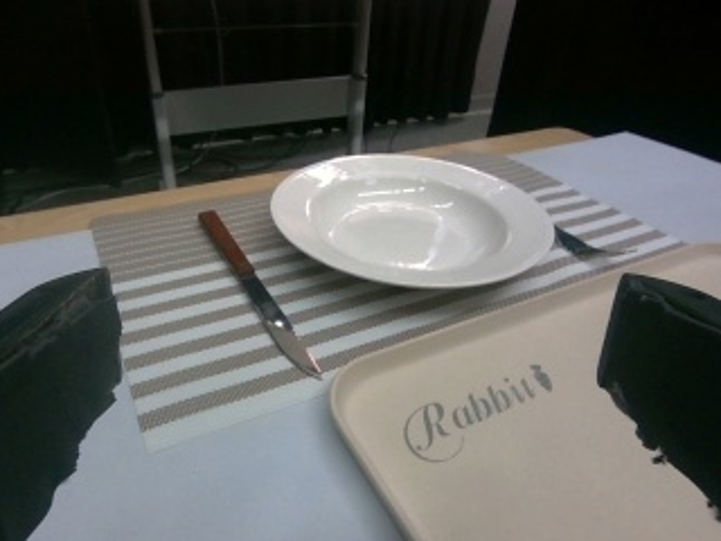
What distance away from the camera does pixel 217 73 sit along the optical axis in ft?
6.132

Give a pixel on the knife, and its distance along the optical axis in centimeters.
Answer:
[257,291], 32.8 centimeters

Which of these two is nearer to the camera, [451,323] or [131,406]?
[131,406]

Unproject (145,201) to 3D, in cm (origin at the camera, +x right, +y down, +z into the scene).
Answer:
(-21.8, -7.0, 47.7)

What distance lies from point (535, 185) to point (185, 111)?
146.7 centimetres

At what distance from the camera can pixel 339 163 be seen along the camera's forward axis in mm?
449

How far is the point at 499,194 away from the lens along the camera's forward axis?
1.402 feet

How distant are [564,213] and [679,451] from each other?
43.3 cm

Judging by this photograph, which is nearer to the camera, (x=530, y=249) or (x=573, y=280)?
(x=530, y=249)

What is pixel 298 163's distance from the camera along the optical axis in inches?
82.58

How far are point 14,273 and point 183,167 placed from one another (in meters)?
1.763

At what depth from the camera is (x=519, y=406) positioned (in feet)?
0.883

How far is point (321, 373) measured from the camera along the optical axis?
27.9 centimetres

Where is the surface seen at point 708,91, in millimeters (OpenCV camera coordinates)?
(664, -344, 1001)

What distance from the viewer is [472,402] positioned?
0.881ft

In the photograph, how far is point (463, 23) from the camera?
2435 millimetres

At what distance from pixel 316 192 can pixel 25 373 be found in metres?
0.360

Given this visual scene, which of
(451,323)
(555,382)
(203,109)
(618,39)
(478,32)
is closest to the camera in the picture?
(555,382)
